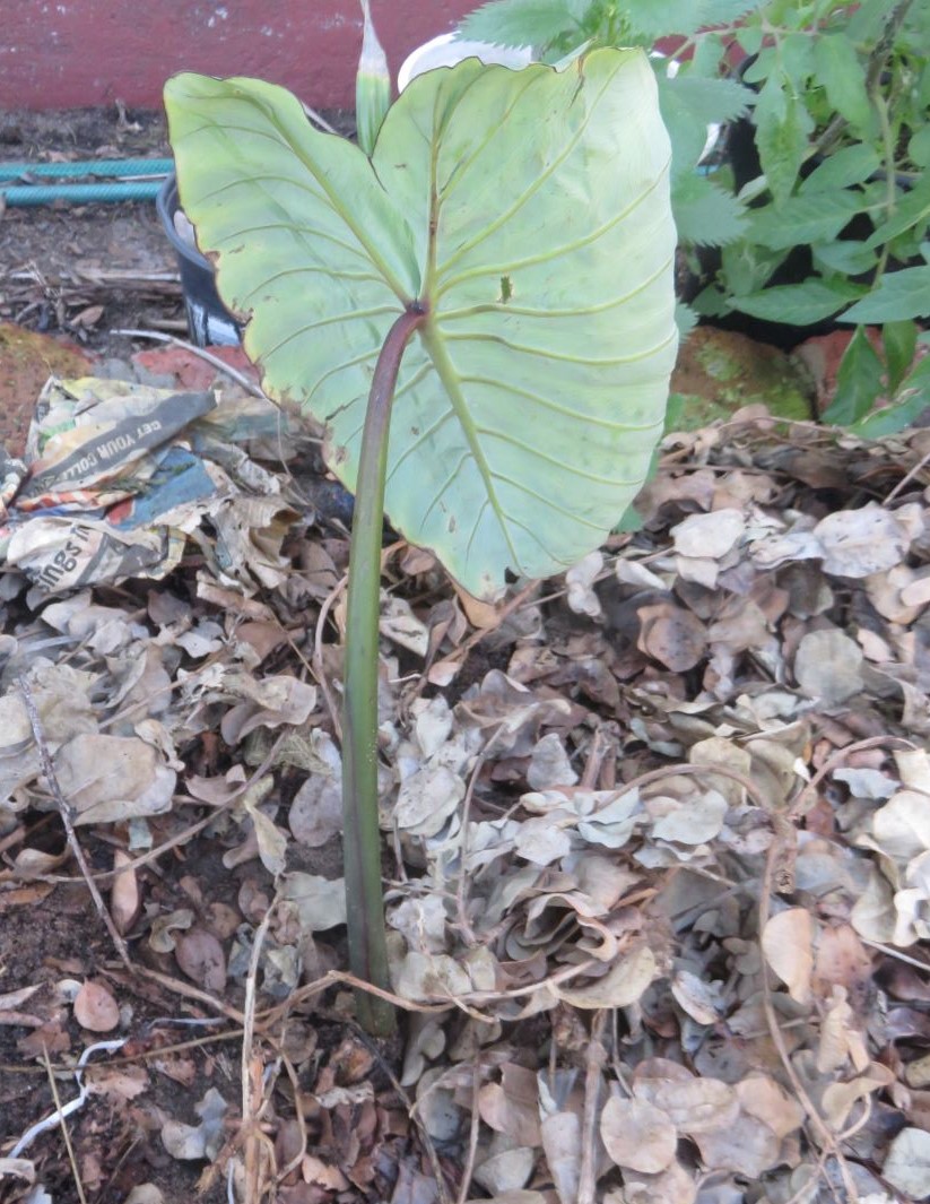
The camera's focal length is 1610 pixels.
Question: which is larger the brown dried leaf near 791,950 or the green plant stem near 367,691
Answer: The green plant stem.

Question: Estimate the brown dried leaf near 791,950's real width, not how big it looks in the image.
Answer: 21mm.

Question: Let me know the length of the taro plant near 446,331.
Answer: 429mm.

Question: If you stretched a string from the brown dried leaf near 791,950 straight to the taro plant near 446,331, how long would it be?
Answer: 320mm.

Question: Depth check: which is nearer the camera, the dry twig near 69,821 or the black plastic pot near 197,280?
Answer: The dry twig.

Question: Checking: how far is the green plant stem near 367,691 from my camera right now?
Answer: 690mm.

